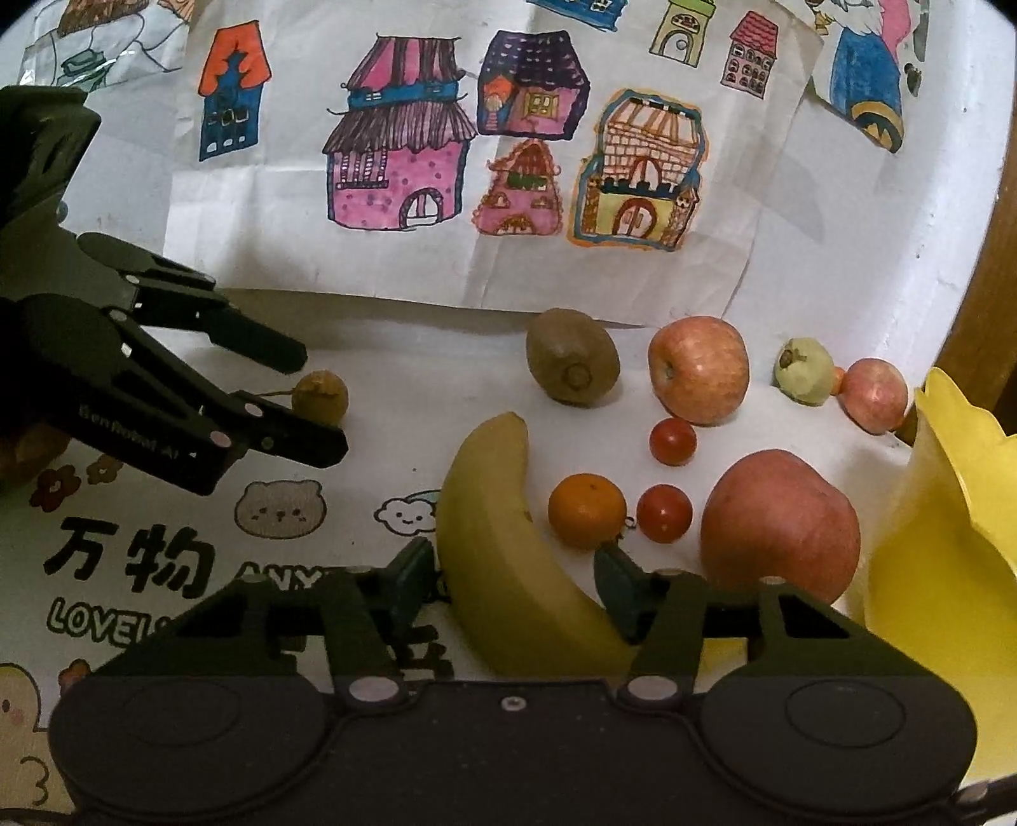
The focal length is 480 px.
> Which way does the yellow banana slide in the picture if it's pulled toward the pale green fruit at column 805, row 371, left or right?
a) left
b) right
b)
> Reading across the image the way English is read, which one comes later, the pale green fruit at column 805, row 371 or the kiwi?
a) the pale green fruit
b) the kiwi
a)
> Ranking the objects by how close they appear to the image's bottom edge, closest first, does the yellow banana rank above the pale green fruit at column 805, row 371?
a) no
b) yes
b)
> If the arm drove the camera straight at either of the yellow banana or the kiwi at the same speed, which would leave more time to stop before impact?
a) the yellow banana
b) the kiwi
b)
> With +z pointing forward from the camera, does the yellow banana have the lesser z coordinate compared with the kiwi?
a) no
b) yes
b)
